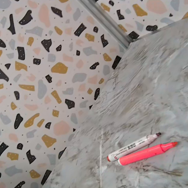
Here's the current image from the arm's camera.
Identify whichever of the surface at x=34, y=44 and the white-barrelled pen at x=131, y=146 lies farther from the camera.
(A) the white-barrelled pen at x=131, y=146 (B) the surface at x=34, y=44
Answer:
B
Identify whichever of the surface at x=146, y=29 and the surface at x=106, y=118 lies farther from the camera.
(A) the surface at x=106, y=118 (B) the surface at x=146, y=29
Answer:
B
Identify whichever of the surface at x=81, y=141 and the surface at x=58, y=137 lies farther from the camera.
(A) the surface at x=81, y=141 (B) the surface at x=58, y=137
Answer:
B
camera to the surface at x=24, y=15 distance pls
(A) 71.4 cm (B) 47.8 cm (C) 106.7 cm (D) 32.0 cm
Answer:
A
the surface at x=27, y=177 further than 100 cm from cam
(A) Yes (B) No
Answer:
B
